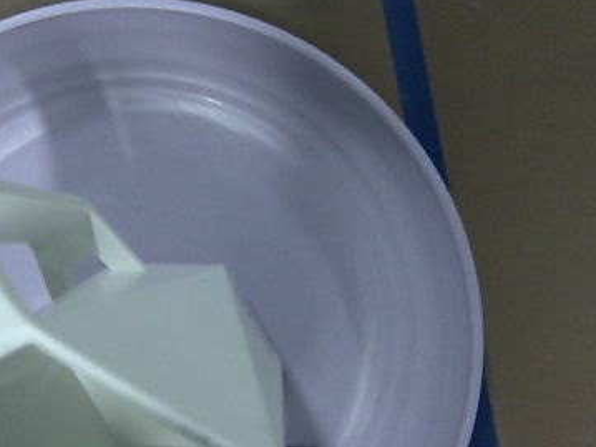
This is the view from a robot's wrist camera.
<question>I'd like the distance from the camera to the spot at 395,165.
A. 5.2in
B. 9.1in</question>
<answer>B.</answer>
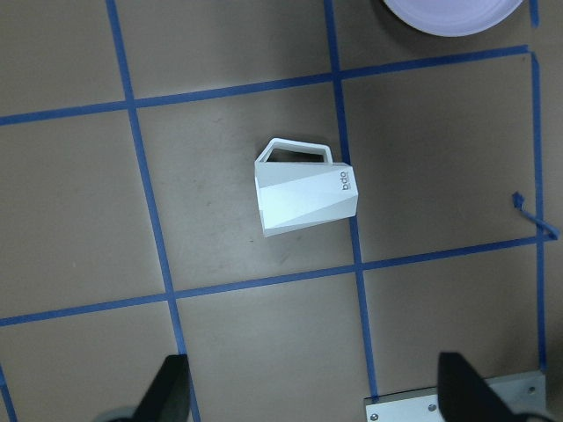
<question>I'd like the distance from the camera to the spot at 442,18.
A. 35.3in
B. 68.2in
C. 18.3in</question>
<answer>C.</answer>
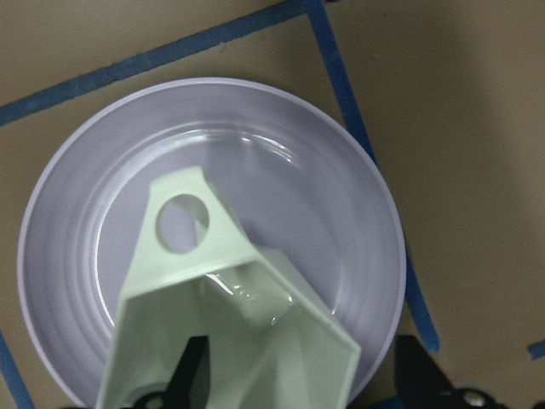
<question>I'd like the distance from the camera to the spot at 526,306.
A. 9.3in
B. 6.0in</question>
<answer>A.</answer>
